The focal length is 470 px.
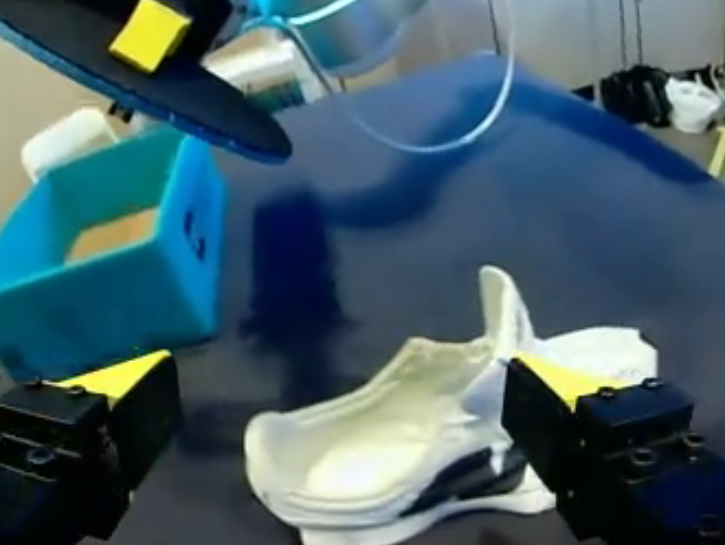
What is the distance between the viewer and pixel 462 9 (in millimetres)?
1928

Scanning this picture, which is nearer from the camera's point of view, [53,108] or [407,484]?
[407,484]

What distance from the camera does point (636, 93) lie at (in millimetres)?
1955

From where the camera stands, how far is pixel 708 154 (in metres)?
1.720

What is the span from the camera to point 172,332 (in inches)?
18.28

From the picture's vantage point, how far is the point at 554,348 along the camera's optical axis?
11.68 inches

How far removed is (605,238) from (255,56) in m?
1.754

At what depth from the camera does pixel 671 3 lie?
6.060 ft

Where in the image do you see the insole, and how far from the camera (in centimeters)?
(67,51), 12.6 centimeters

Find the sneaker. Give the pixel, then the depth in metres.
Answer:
[385,447], 0.310 metres

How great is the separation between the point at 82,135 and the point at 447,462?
6.459ft

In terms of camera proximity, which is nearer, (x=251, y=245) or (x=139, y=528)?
(x=139, y=528)

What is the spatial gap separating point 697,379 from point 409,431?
9.52 inches

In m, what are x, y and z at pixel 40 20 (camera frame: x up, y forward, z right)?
(0.090, 0.127, -0.124)

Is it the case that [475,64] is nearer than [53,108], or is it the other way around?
[475,64]

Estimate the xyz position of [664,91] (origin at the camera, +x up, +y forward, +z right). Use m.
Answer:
(0.846, 1.893, 1.579)

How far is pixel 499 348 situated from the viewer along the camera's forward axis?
207mm

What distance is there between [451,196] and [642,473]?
54.8 cm

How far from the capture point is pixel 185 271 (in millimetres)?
448

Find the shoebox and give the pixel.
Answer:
(97, 271)
